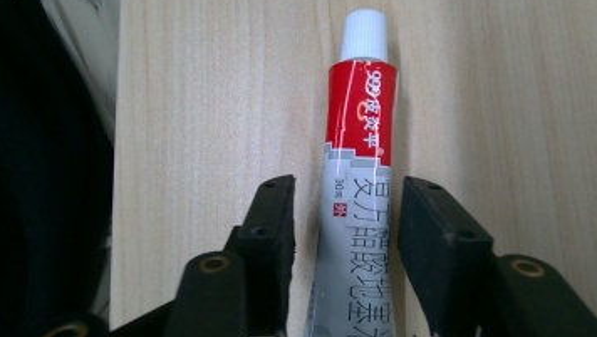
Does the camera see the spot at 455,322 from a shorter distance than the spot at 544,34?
Yes
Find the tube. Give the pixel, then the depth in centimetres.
356,145, 10 cm
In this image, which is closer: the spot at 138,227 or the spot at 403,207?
The spot at 403,207
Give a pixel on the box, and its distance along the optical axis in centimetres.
I don't see any box in this image.
